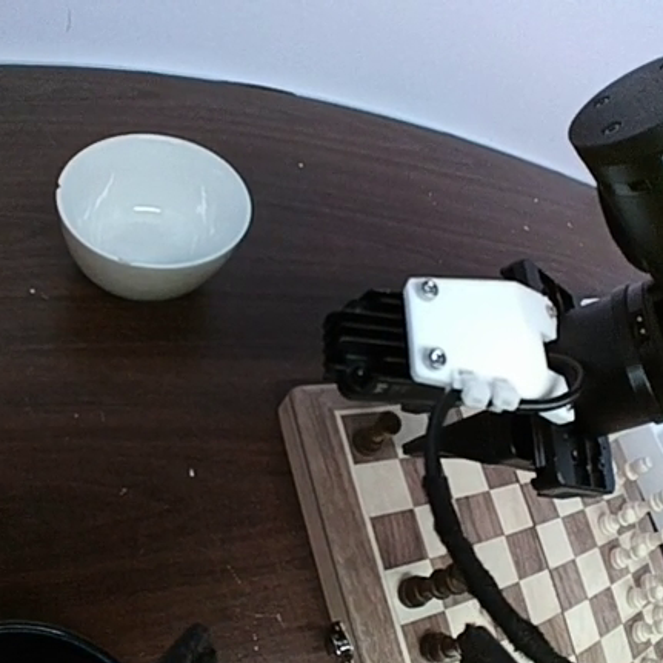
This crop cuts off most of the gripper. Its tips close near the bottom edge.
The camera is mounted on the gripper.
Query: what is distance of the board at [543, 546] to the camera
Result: 31.1 cm
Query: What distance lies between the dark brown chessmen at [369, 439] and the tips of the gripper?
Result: 19.7 cm
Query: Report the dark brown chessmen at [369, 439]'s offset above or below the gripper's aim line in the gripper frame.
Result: 6.0 cm down
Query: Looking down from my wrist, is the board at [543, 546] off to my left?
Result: No
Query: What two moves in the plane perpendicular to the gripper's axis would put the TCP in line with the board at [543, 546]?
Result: 13.5 cm right, 13.9 cm down
